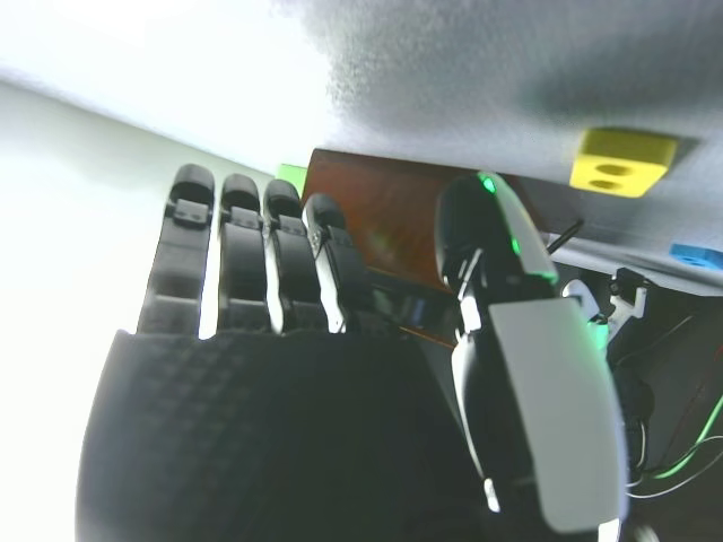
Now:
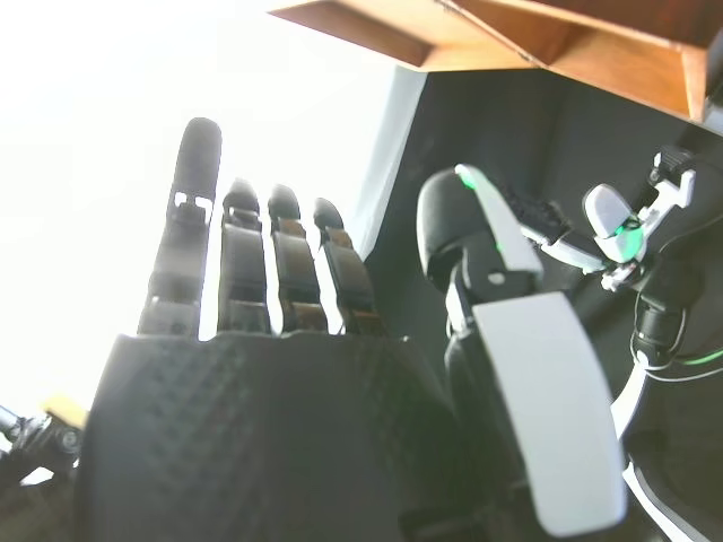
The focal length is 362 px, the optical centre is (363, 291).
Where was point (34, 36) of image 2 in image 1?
[53, 287]
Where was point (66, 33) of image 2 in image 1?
[77, 282]
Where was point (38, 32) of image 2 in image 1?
[57, 284]
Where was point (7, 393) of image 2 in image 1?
out of view
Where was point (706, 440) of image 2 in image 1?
out of view
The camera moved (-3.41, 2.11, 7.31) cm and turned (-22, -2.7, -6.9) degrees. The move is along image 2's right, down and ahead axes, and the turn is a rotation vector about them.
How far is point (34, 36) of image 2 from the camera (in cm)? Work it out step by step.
Match in image 1: (53, 287)
Lens distortion: too large to triangulate
Depth ≈ 23.6 cm
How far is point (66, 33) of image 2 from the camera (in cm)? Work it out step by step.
Match in image 1: (77, 282)
Lens distortion: too large to triangulate
Depth ≈ 24.6 cm
